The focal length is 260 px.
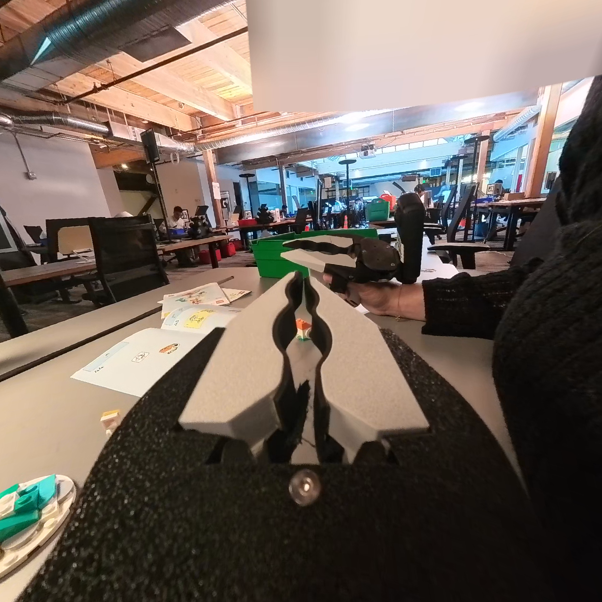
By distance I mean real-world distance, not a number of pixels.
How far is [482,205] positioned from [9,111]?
7901 mm

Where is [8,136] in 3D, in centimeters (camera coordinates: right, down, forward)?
(-546.0, -307.2, 497.0)

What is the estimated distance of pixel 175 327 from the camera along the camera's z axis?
1.357 feet

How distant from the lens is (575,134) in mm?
223

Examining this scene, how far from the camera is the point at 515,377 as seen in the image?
15.3 centimetres

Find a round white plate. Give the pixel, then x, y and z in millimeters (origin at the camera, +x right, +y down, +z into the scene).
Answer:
(27, 552), at (-147, 135, 139)

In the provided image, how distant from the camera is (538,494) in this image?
0.138 meters

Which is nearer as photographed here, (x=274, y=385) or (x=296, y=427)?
(x=274, y=385)

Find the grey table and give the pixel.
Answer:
[50,409]

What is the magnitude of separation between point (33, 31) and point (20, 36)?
0.878 ft

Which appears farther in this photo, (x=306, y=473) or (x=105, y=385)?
(x=105, y=385)

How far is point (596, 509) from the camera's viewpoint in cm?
10.3

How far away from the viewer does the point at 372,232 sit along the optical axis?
28.05 inches

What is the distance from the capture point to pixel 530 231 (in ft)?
3.204

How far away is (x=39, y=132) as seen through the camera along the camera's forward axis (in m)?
4.946

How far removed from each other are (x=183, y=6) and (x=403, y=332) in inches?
130.71

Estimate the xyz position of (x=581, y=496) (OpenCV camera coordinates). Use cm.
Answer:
(11.5, 8.0, 10.6)

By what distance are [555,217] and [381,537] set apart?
109.0cm

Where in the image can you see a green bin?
(277, 260)

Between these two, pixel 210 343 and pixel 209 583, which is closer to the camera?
pixel 209 583
